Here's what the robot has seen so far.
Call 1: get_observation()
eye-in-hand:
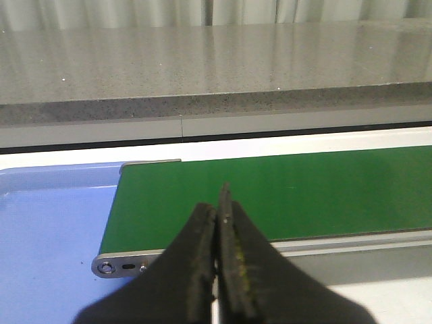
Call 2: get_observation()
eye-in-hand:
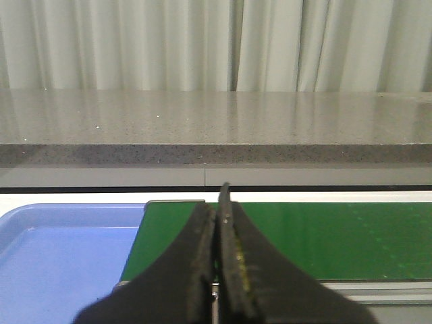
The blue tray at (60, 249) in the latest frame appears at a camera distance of 45.0 cm.
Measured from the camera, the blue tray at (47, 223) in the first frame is 43.6 cm away.
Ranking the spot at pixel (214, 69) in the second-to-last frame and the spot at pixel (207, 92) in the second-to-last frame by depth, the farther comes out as the spot at pixel (214, 69) in the second-to-last frame.
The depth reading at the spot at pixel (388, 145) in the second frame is 59.9 cm.
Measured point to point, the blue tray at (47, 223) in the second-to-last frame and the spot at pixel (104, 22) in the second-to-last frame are 86.0 cm apart.
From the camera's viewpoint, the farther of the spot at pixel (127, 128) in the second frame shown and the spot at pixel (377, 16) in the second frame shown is the spot at pixel (377, 16) in the second frame shown.
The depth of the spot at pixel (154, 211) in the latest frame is 41.9 cm.
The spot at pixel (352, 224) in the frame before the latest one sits 33.0 cm from the camera.
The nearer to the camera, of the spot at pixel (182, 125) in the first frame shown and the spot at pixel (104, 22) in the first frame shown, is the spot at pixel (182, 125) in the first frame shown.
